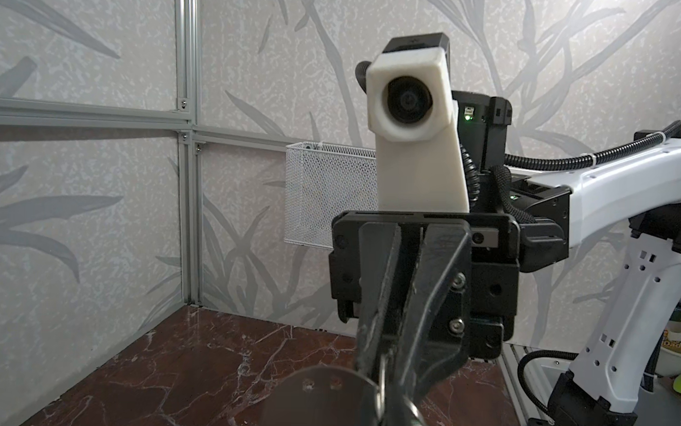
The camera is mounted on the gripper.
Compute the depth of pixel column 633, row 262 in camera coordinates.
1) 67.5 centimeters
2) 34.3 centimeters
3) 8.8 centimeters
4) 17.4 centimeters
2
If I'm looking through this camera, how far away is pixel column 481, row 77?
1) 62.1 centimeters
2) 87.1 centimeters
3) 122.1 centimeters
1
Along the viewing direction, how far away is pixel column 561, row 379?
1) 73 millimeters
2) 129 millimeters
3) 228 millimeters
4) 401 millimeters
4
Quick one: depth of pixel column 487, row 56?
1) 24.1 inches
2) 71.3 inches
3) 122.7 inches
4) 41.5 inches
1
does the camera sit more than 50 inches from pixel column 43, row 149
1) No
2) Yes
1
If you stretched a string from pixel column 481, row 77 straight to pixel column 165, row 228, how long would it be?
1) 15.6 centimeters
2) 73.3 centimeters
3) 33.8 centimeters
2
